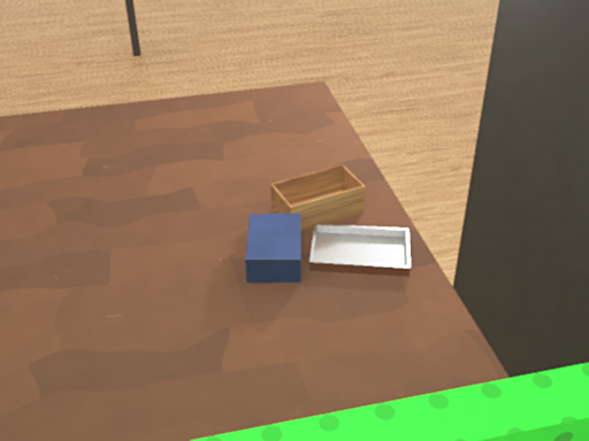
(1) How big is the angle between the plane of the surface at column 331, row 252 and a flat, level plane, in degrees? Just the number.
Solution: 0
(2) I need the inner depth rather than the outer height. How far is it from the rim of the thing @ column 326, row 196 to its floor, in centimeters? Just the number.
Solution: 3.9
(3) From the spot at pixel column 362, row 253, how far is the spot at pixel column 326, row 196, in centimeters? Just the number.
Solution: 8.7
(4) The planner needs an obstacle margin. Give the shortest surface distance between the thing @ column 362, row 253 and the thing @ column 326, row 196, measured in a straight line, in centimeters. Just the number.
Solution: 1.0
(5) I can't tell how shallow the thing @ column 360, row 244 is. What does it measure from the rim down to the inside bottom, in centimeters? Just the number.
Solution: 1.1
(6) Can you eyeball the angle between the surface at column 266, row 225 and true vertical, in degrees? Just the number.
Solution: 90
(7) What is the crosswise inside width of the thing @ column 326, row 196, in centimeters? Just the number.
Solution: 5.6
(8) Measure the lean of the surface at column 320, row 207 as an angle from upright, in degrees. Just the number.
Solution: 0
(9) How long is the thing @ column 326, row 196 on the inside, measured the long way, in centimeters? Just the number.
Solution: 10.2
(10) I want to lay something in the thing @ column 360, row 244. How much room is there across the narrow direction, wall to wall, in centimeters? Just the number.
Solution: 7.0
